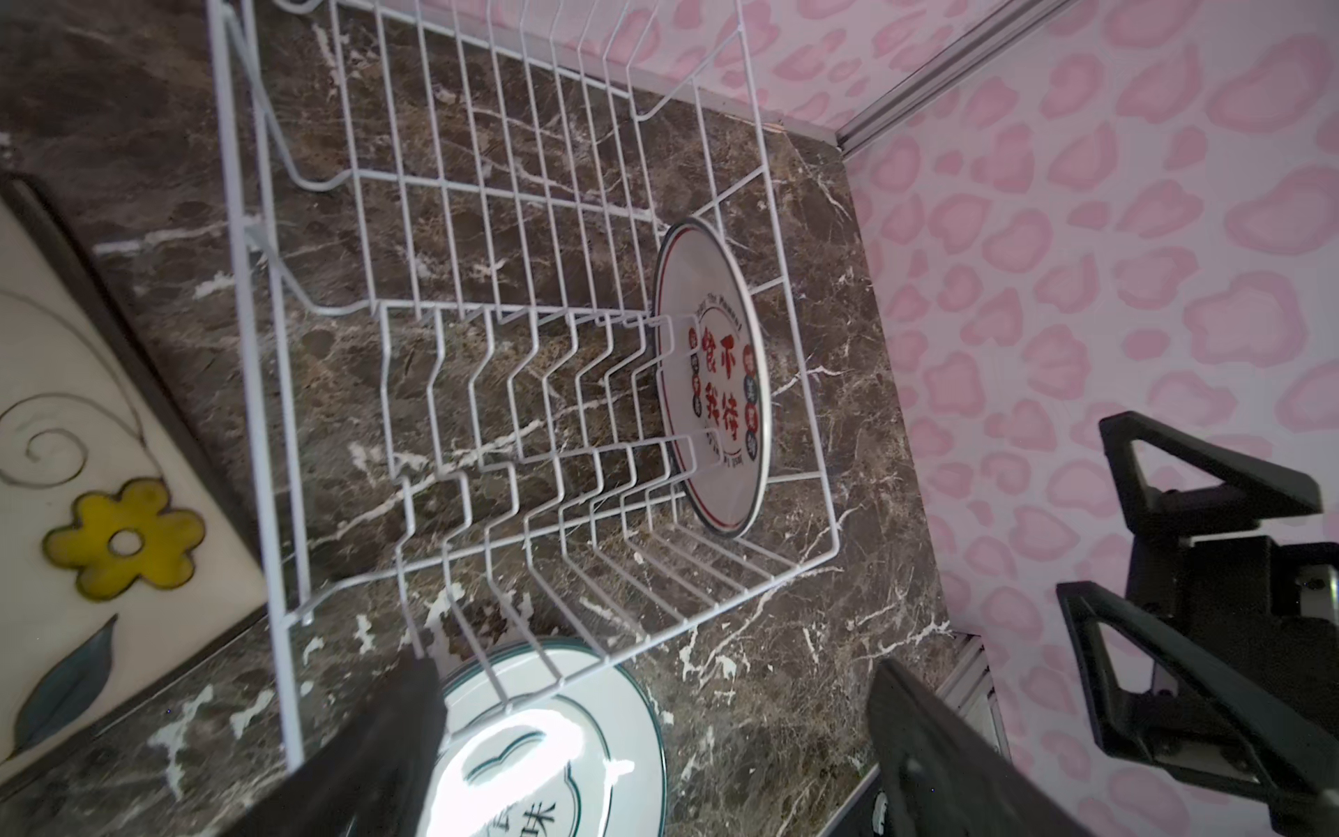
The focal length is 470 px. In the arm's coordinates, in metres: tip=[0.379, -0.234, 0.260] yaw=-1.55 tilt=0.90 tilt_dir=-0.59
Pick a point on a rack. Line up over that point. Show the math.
Rack: pixel (565, 510)
Going straight down, the gripper lands at: (422, 583)
Gap right in the image ≈ 0.095 m
Gap up in the image ≈ 0.044 m
Image right, in the arm's axes = (cos(yaw), sin(yaw)) = (cos(-1.55), sin(-1.55)) = (0.021, -1.000)
Image up, in the arm's axes = (-sin(yaw), cos(yaw)) = (1.000, 0.021)
Move = gap right × image right + gap up × image up = 0.095 × (0.021, -1.000) + 0.044 × (1.000, 0.021) = (0.046, -0.094) m
Target = tip + move = (0.379, -0.234) + (0.046, -0.094) = (0.425, -0.328) m
Distance to move = √(0.046² + (-0.094)²) = 0.105 m
Lined up before moving (within 0.02 m)? 0.105 ≥ 0.02, so no
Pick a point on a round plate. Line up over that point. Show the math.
Round plate: pixel (713, 376)
Going straight down, the gripper lands at: (422, 583)
Gap right in the image ≈ 0.160 m
Gap up in the image ≈ 0.129 m
Image right, in the arm's axes = (cos(yaw), sin(yaw)) = (cos(-1.55), sin(-1.55)) = (0.021, -1.000)
Image up, in the arm's axes = (-sin(yaw), cos(yaw)) = (1.000, 0.021)
Move = gap right × image right + gap up × image up = 0.160 × (0.021, -1.000) + 0.129 × (1.000, 0.021) = (0.132, -0.157) m
Target = tip + move = (0.379, -0.234) + (0.132, -0.157) = (0.511, -0.391) m
Distance to move = √(0.132² + (-0.157)²) = 0.205 m
Lined up before moving (within 0.02 m)? 0.205 ≥ 0.02, so no
